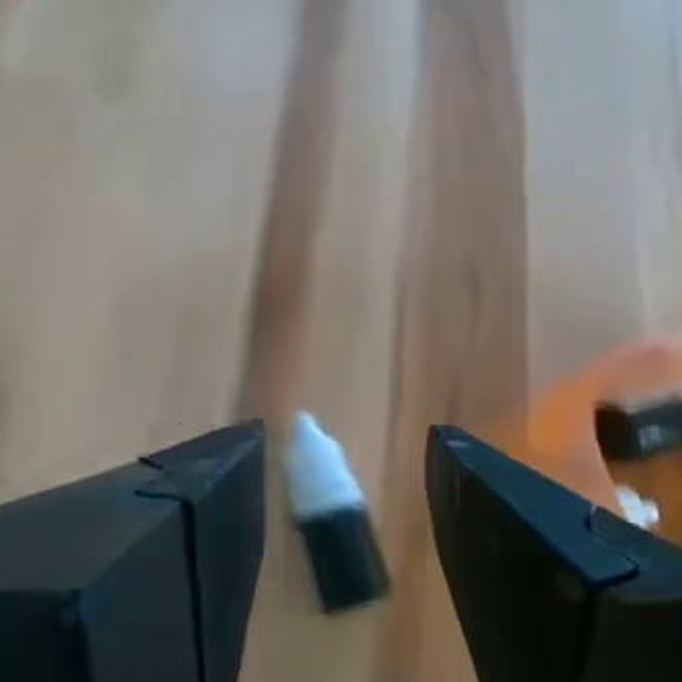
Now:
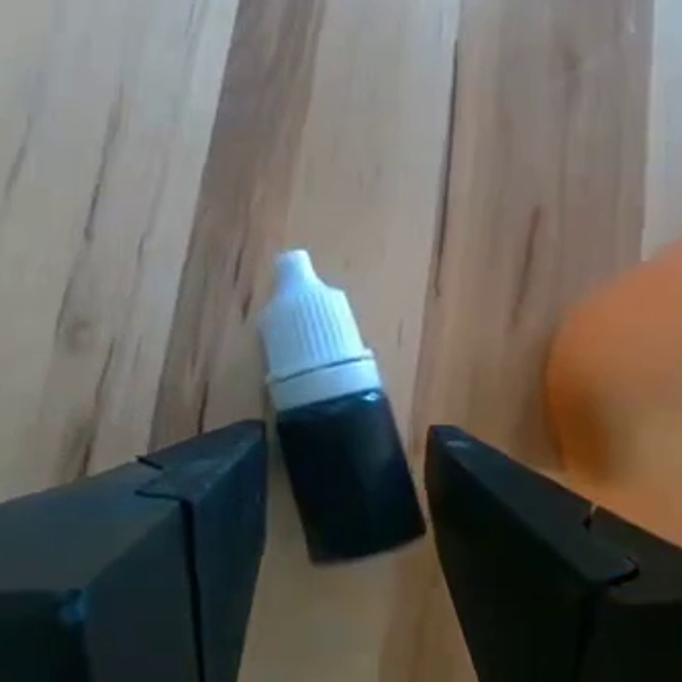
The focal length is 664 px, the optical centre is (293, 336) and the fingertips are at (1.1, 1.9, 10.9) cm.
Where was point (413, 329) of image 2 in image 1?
[377, 469]
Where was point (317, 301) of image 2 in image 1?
[319, 444]
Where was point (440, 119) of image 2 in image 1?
[390, 316]
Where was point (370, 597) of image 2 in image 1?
[357, 638]
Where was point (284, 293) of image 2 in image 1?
[298, 439]
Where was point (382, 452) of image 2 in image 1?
[365, 548]
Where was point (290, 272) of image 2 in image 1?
[301, 426]
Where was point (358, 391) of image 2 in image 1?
[348, 502]
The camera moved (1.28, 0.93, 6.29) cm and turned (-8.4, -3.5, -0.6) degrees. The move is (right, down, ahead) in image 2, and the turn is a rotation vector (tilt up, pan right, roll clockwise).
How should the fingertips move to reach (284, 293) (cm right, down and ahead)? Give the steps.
In image 1: (298, 439)
Lens distortion: small
With the camera's turn undone = (298, 439) rotated by (8.4, 3.5, 0.6) degrees = (338, 341)
Disparity in x = 338 - 284 = 54 px
Pixels from centre = 338 - 293 = 45 px
Depth = (focal length * move right - pixels from centre * move ahead) / disparity = (664 * 1.28 - 45 * 6.29) / 54 = (849.92 - 283.05) / 54 = 566.87 / 54 = 10.5 cm
Right of the camera = (x - centre x) * depth / focal length = (284 - 293) * 10.5 / 664 = -0.1 cm
Down from the camera = (y - centre y) * depth / focal length = (293 - 336) * 10.5 / 664 = -0.7 cm
Offset = (right, down, depth) - fingertips = (-0.1, -0.7, 10.5) - (1.1, 1.9, 10.9) = (-1.2, -2.6, -0.4) cm
Would the fingertips close on that exact spot? no
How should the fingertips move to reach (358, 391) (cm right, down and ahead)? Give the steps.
In image 1: (348, 502)
Lens distortion: small
With the camera's turn undone = (348, 502) rotated by (8.4, 3.5, 0.6) degrees = (386, 403)
Disparity in x = 386 - 358 = 28 px
Pixels from centre = 386 - 293 = 93 px
Depth = (focal length * move right - pixels from centre * move ahead) / disparity = (664 * 1.28 - 93 * 6.29) / 28 = (849.92 - 584.97) / 28 = 264.95 / 28 = 9.5 cm
Right of the camera = (x - centre x) * depth / focal length = (358 - 293) * 9.5 / 664 = 0.9 cm
Down from the camera = (y - centre y) * depth / focal length = (391 - 336) * 9.5 / 664 = 0.8 cm
Offset = (right, down, depth) - fingertips = (0.9, 0.8, 9.5) - (1.1, 1.9, 10.9) = (-0.2, -1.1, -1.4) cm
Would the fingertips close on that exact spot? maybe
